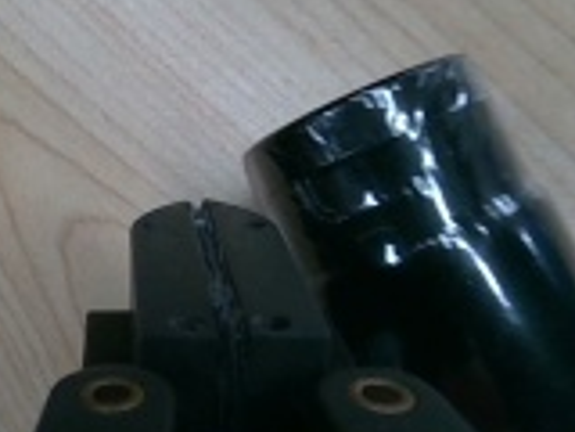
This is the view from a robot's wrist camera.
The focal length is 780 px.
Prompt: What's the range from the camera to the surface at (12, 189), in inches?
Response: 6 in.

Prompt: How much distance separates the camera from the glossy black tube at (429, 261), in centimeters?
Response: 9 cm.

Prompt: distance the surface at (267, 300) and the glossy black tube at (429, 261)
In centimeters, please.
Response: 2 cm.

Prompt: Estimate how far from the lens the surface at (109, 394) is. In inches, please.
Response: 3 in.

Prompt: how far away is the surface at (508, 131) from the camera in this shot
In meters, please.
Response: 0.15 m.

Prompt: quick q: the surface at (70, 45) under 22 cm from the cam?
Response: Yes.

